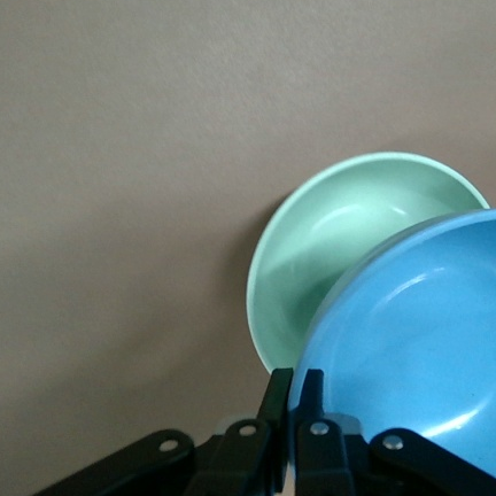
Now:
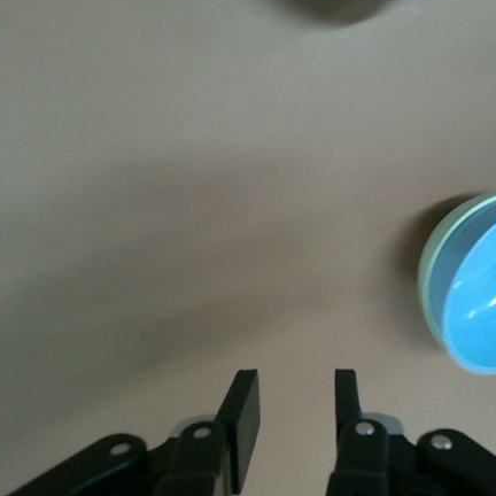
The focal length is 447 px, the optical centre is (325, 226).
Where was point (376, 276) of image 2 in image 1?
[214, 311]
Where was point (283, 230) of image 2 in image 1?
[53, 262]
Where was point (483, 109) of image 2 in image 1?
[327, 60]
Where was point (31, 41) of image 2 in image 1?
out of view
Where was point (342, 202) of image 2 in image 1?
[139, 212]
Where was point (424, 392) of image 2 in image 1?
hidden
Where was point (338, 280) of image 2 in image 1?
[156, 325]
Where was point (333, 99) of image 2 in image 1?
[93, 64]
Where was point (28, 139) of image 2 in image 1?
out of view
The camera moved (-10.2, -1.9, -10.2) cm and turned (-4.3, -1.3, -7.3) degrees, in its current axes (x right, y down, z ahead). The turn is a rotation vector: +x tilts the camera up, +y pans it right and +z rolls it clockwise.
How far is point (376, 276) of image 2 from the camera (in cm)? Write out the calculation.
Same point in image 1: (214, 311)
Lens distortion: small
Without the rotation = (214, 311) rotated by (4.3, 1.3, 7.3) degrees = (218, 263)
Disparity in x = 218 - 376 = -158 px
Pixels from centre = 218 - 325 = -107 px
Depth = (focal length · move right - pixels from centre · move ahead) / disparity = (447 · (-10.2) - (-107) · (-10.2)) / (-158) = (-4559.4 - 1091.4) / (-158) = -5650.8 / (-158) = 35.8 cm
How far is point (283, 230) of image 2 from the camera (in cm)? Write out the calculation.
Same point in image 1: (53, 262)
Lens distortion: small
Without the rotation = (53, 262) rotated by (4.3, 1.3, 7.3) degrees = (67, 195)
Disparity in x = 67 - 283 = -216 px
Pixels from centre = 67 - 325 = -258 px
Depth = (focal length · move right - pixels from centre · move ahead) / disparity = (447 · (-10.2) - (-258) · (-10.2)) / (-216) = (-4559.4 - 2631.6) / (-216) = -7191 / (-216) = 33.3 cm
